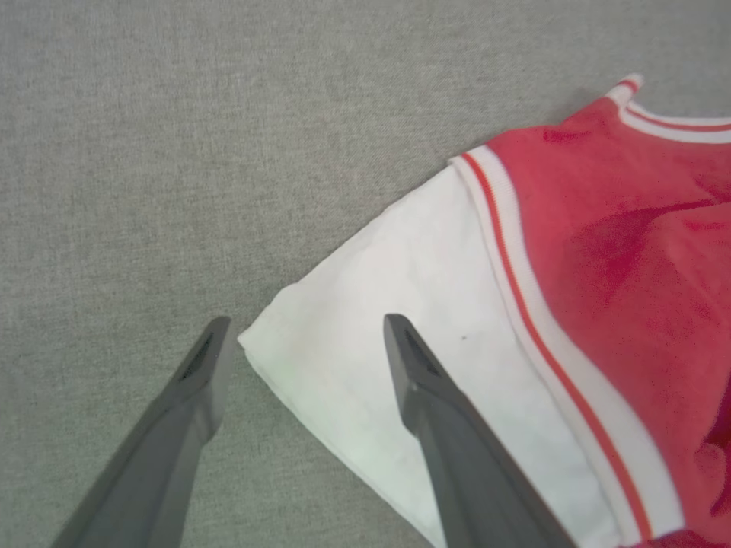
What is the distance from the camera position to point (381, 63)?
0.172 m

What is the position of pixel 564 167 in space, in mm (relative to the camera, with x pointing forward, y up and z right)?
(176, 48, 88)

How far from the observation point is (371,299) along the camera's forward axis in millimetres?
152

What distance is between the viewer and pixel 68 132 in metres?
0.143

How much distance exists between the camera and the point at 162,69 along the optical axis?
6.07 inches

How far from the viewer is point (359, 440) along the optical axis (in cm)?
14.7

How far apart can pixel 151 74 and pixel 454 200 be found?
147 millimetres

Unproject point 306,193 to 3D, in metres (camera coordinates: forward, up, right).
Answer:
(0.156, 0.034, -0.025)

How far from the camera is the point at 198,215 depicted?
0.146 m

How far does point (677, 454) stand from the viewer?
0.156 m

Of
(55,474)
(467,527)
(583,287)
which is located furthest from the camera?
(583,287)

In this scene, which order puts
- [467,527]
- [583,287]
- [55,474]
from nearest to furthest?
[467,527] → [55,474] → [583,287]

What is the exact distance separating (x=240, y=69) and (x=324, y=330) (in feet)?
0.404

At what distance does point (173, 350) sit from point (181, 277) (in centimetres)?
2.9

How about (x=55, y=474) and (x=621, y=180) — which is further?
(x=621, y=180)

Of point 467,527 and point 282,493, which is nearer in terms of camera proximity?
point 467,527

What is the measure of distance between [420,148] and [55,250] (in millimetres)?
160

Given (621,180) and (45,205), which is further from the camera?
(621,180)

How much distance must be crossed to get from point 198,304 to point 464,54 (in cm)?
16.8

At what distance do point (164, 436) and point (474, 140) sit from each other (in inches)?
6.51

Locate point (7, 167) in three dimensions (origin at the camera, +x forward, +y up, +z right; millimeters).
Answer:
(137, 46, -153)

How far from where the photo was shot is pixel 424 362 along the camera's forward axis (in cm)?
8.7

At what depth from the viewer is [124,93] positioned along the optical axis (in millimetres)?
149
